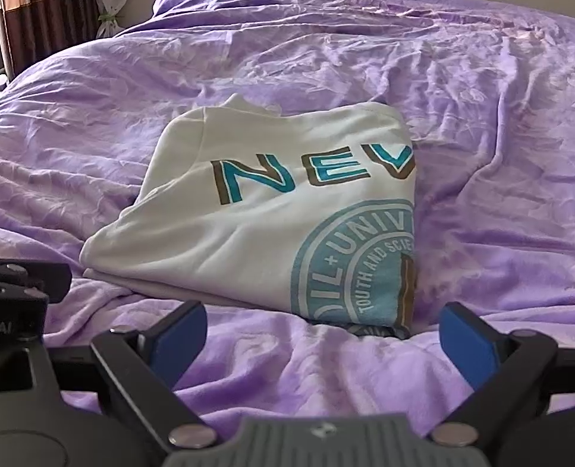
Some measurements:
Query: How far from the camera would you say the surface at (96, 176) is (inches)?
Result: About 16.2 in.
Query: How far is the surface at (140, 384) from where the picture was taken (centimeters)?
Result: About 7.4 cm.
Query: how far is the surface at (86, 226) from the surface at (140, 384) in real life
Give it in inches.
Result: About 12.2 in.
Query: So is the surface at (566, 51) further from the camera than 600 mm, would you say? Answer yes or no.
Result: Yes.
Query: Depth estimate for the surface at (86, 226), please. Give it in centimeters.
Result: About 34.7 cm.
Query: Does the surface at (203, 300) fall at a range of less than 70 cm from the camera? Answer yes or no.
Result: Yes.
